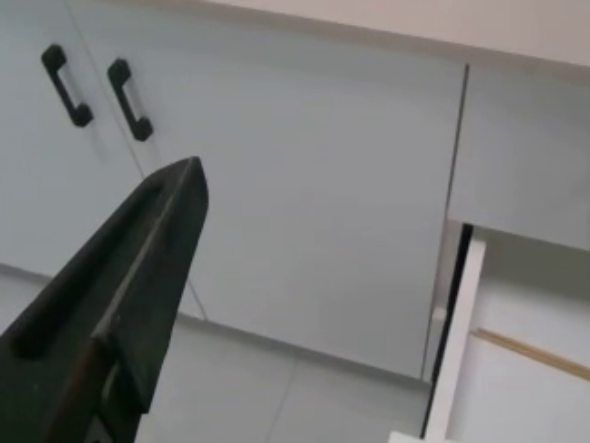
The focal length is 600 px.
Is the spot at pixel 521,160 or is the spot at pixel 0,118 the farther one from the camera?
spot at pixel 0,118
Estimate depth: the spot at pixel 514,89. Answer in cm. Just the number.
43.8
Could you estimate how far the spot at pixel 242,295 is from the camera (cm)? Just the number.
87.6
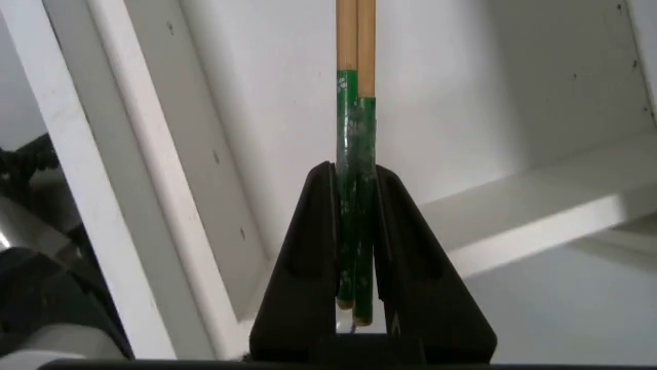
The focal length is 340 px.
Is the spot at pixel 89,224 or is the spot at pixel 225,105 the farther one from the camera?
spot at pixel 225,105
Estimate depth: the spot at pixel 225,36. Answer in cm. Just the number.
30.7
Could you estimate how far the spot at pixel 296,130 is from the camera (cm)? Just the number.
31.3
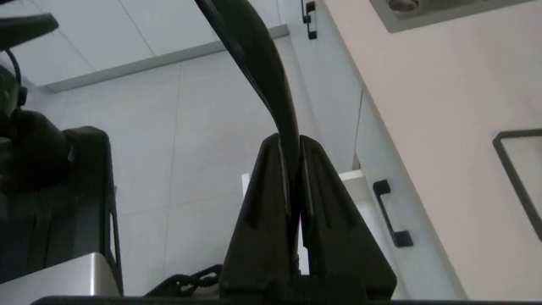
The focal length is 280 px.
Is the spot at pixel 349,145 or is the spot at pixel 213,174 the farther one from the camera?
spot at pixel 213,174
Estimate depth: the spot at pixel 332,58. Answer in cm. Just the number.
53.6
Could you estimate how far the spot at pixel 353,230 is from the camera (cm)? Just the number.
7.9
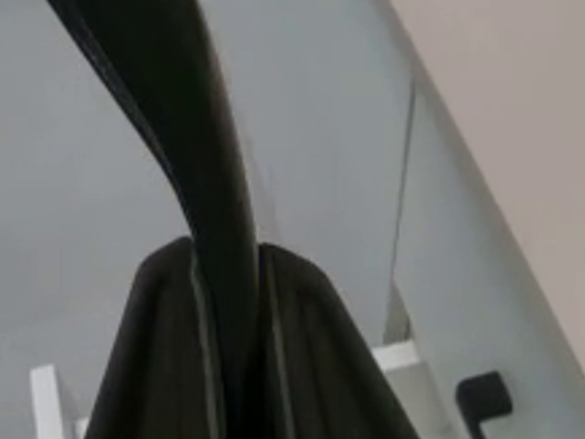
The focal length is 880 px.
Is the spot at pixel 559,308 or is the spot at pixel 36,189 the farther one from the camera?
spot at pixel 36,189
Estimate depth: the spot at pixel 82,276. Answer in cm. Just the number.
119.9
Could you estimate how far the spot at pixel 68,327 is from the camera (cm)? Just the number.
115.7
